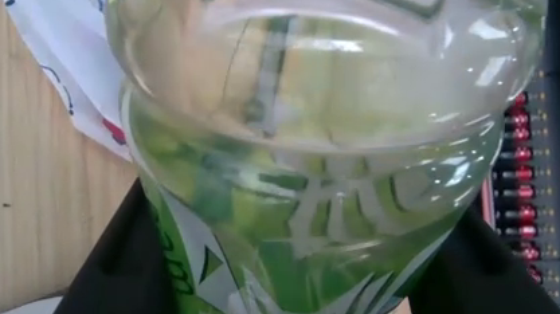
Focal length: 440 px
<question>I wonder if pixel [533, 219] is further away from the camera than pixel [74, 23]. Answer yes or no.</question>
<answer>Yes.</answer>
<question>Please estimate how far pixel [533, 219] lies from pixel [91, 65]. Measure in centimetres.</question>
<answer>200</answer>
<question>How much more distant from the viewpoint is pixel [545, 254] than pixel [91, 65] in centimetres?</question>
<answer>164</answer>
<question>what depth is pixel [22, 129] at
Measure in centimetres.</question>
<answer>20</answer>
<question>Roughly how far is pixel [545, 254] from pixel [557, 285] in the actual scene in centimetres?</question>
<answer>13</answer>
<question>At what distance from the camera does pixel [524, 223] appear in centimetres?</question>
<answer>184</answer>
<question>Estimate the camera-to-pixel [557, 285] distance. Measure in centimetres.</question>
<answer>183</answer>
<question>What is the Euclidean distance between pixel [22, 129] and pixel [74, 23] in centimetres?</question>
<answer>5</answer>
